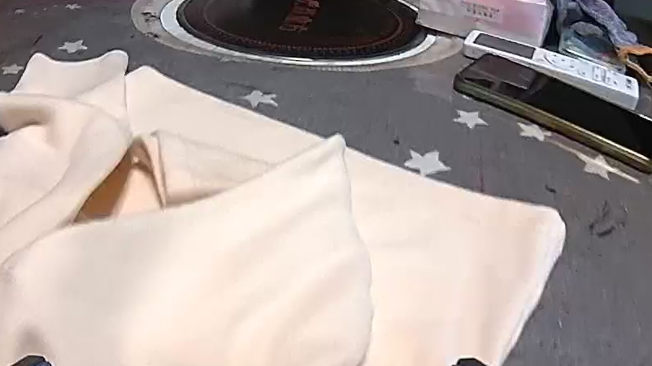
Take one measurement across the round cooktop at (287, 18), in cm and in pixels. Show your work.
Actual size ≈ 23.1 cm
Opposite edges: (175, 9), (420, 29)
Size in pixels = √((420 − 175)² + (29 − 9)²) = 246 px
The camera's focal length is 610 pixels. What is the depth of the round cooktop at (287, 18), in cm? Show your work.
Distance from the camera = focal length × actual size ÷ size in pixels = 610 × 23.1 ÷ 246 = 57.3 cm
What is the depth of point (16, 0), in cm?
58.2
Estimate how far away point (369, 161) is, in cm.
32.1
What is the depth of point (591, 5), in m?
0.48
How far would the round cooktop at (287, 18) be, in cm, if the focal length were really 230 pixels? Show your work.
Distance from the camera = focal length × actual size ÷ size in pixels = 230 × 23.1 ÷ 246 = 21.6 cm
